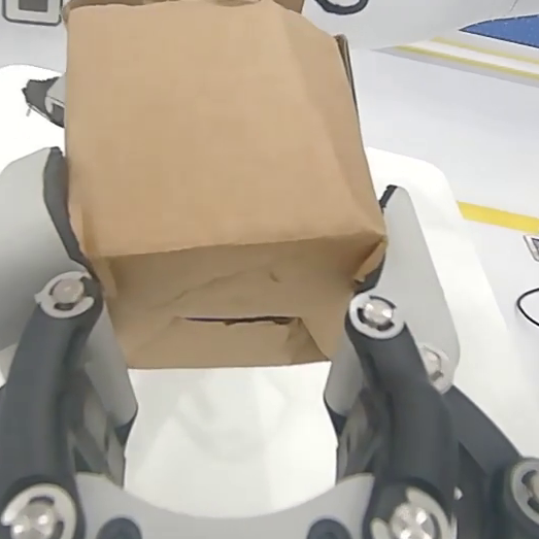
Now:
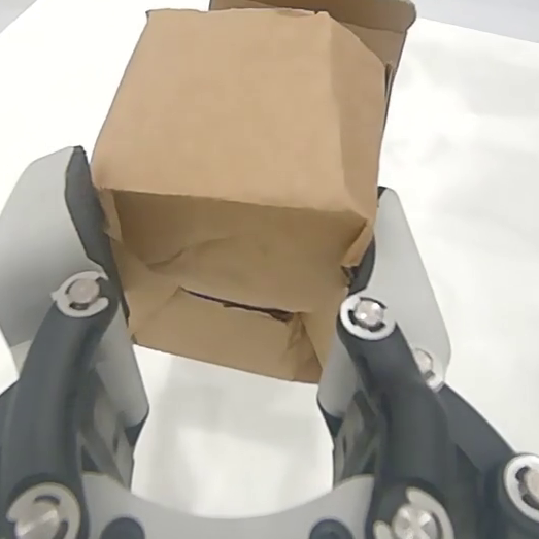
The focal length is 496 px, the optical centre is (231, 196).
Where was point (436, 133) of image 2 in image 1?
hidden
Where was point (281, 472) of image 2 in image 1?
out of view
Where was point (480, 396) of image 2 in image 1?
hidden
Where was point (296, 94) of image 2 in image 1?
moved
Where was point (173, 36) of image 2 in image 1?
moved
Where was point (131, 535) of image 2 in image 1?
on the gripper
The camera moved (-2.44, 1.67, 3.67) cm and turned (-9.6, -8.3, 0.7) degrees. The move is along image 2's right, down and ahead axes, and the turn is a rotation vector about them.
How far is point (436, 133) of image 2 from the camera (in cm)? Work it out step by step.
Match in image 1: hidden, so can't triangulate
Depth by eye: about 42.7 cm
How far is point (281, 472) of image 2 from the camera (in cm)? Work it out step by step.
Match in image 1: out of view, so can't triangulate
Depth by eye: about 23.6 cm
